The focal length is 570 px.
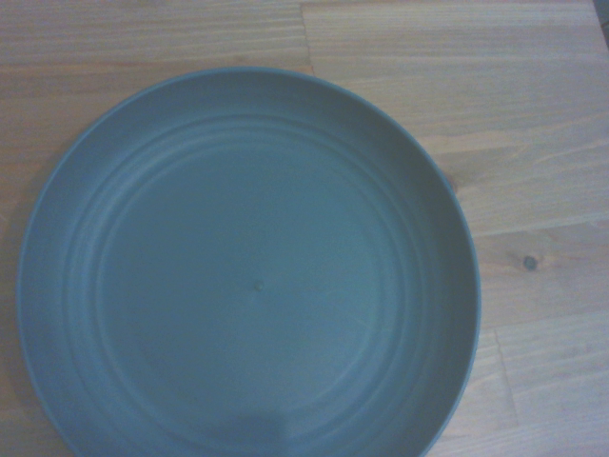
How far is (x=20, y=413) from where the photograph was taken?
0.787 ft

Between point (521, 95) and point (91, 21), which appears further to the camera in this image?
point (521, 95)

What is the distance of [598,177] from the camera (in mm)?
324

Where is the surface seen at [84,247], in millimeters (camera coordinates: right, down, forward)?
(-95, 5, 254)

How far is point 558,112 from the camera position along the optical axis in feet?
1.082

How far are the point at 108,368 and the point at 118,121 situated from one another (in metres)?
0.107

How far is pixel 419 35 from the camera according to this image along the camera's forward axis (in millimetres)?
325

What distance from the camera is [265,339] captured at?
0.264 m

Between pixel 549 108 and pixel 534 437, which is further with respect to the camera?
pixel 549 108

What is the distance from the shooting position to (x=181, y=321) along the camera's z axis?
0.850 feet

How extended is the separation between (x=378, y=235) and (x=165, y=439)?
5.30 inches

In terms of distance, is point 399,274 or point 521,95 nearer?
point 399,274

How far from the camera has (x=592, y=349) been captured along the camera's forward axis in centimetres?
29.8

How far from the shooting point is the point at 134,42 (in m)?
0.290

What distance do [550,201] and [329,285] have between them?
0.440 feet

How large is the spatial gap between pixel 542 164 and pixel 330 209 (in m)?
0.126

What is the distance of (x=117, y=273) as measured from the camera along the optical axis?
258 mm

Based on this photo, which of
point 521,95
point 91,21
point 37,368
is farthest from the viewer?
point 521,95

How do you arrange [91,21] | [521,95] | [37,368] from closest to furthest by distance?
[37,368] < [91,21] < [521,95]

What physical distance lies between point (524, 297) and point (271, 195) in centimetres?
14.0

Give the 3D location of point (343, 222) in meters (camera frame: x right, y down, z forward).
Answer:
(0.021, -0.006, 0.283)

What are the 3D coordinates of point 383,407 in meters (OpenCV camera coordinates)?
(0.037, 0.079, 0.263)

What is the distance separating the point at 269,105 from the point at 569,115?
17.6 cm
